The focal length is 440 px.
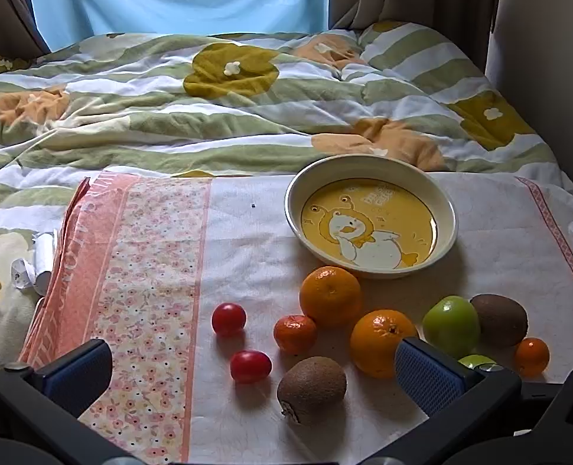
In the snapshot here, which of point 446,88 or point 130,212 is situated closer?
point 130,212

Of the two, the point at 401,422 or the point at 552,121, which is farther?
the point at 552,121

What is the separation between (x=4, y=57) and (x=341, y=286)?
168.0 cm

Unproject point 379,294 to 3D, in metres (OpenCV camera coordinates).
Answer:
(0.098, 0.064, 0.453)

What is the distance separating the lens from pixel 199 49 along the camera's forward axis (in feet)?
3.984

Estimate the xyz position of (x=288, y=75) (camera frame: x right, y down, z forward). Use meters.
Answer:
(0.009, -0.400, 1.073)

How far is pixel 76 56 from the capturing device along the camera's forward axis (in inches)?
52.21

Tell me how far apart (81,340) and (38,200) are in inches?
23.31

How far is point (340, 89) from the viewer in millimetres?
1050

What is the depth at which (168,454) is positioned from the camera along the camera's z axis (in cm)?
32.8

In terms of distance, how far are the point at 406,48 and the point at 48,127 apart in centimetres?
105.9

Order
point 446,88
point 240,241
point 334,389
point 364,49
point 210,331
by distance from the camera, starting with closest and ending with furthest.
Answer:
point 334,389 → point 210,331 → point 240,241 → point 446,88 → point 364,49

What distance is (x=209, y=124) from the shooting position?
1.002 m

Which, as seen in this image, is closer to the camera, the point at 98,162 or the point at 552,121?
the point at 98,162

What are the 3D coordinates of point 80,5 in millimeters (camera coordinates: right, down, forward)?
(-804, -923, 1453)

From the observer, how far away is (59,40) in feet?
5.039

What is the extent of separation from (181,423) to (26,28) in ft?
5.436

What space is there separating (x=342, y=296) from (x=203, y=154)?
62.4 centimetres

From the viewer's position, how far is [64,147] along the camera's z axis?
3.172ft

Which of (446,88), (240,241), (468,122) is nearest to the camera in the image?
(240,241)

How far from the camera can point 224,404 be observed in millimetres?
365

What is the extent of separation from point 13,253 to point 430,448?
0.865 meters

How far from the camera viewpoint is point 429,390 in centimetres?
11.9
